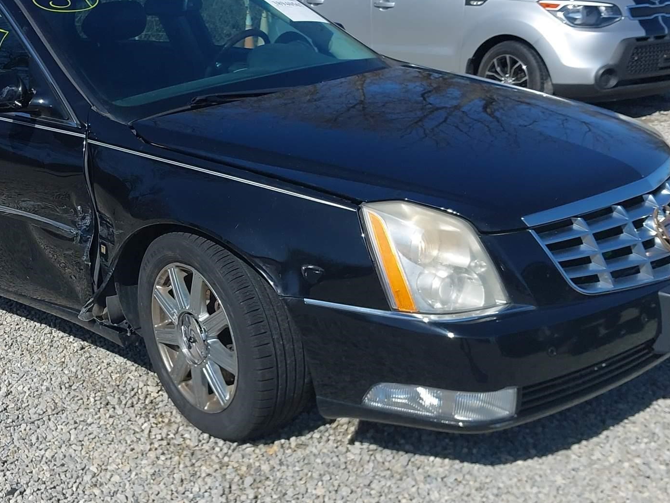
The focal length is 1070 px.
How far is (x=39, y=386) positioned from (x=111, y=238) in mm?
825

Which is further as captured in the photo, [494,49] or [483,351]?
[494,49]

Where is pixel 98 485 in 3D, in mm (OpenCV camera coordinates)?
(-795, 789, 3551)

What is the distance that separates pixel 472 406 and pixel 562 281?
1.51ft

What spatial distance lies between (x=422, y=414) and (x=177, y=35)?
2.07 m

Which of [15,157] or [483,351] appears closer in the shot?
[483,351]

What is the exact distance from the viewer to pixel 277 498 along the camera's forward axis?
3.45 metres

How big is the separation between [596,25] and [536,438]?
6.02 metres

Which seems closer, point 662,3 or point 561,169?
point 561,169

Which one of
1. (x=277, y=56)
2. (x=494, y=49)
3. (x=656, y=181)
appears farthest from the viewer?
(x=494, y=49)

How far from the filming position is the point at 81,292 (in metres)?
4.10

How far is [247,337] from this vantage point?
135 inches

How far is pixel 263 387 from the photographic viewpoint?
3467 millimetres

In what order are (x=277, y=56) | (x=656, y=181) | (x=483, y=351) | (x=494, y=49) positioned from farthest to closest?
(x=494, y=49) > (x=277, y=56) > (x=656, y=181) > (x=483, y=351)

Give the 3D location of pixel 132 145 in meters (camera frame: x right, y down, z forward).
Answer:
(-0.73, -0.38, 3.79)

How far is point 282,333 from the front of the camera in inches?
135

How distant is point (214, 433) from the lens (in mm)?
3719

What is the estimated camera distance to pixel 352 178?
132 inches

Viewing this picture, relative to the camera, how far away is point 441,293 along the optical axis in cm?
321

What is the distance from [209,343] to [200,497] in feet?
1.69

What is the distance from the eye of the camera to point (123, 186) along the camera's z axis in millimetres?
3793

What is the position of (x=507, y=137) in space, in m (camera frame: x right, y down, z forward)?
(0.59, -0.39, 3.77)

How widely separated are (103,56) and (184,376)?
1344mm
